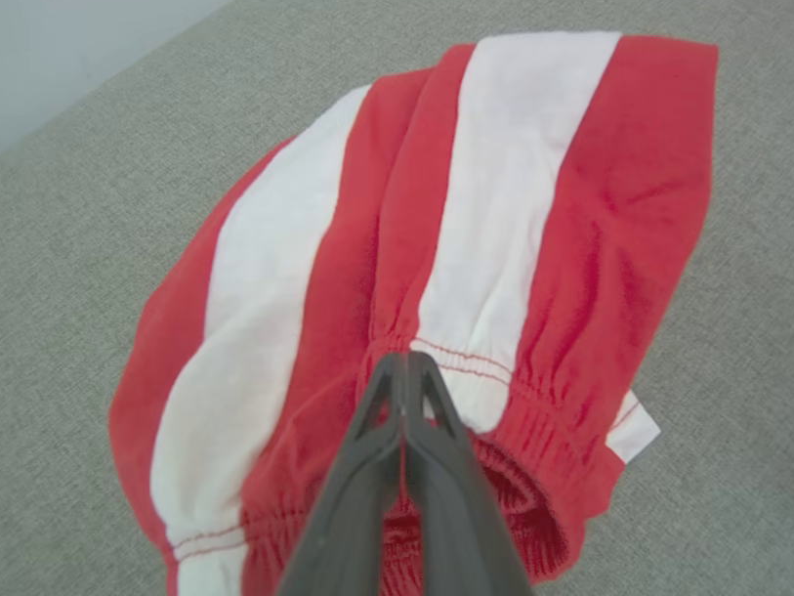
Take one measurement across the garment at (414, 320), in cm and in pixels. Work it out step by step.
Physical size ≈ 14.1 cm
Endpoints: (132, 354), (673, 290)
Size in pixels = √((673 - 132)² + (354 - 290)²) = 545 px
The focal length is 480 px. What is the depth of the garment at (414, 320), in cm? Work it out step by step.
Depth = focal length × physical size / size in pixels = 480 × 14.1 / 545 = 12.4 cm
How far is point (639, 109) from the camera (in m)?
0.13
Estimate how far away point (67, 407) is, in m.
0.17
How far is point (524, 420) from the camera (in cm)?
11.1
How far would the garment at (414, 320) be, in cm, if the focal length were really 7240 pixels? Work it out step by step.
Depth = focal length × physical size / size in pixels = 7240 × 14.1 / 545 = 187.3 cm
